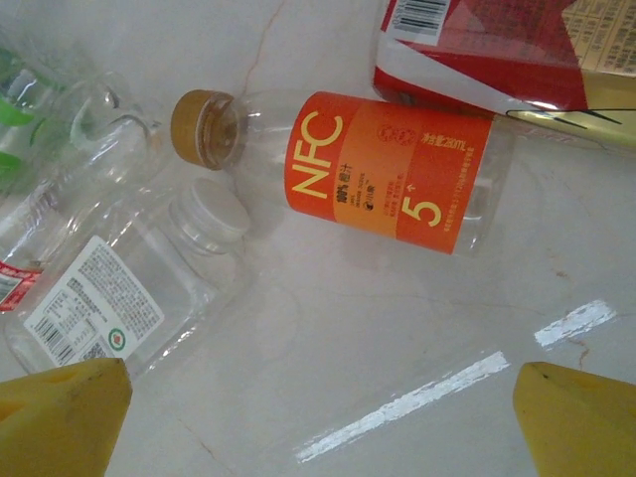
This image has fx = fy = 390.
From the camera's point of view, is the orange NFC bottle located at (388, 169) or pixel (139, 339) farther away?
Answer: Pixel (139, 339) is farther.
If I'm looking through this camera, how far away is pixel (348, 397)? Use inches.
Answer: Around 9.2 inches.
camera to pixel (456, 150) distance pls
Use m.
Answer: Estimated at 0.141 meters.
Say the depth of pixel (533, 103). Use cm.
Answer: 13.5 centimeters.
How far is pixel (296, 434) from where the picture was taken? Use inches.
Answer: Its depth is about 9.7 inches.
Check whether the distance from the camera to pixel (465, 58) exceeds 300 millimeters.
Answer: no
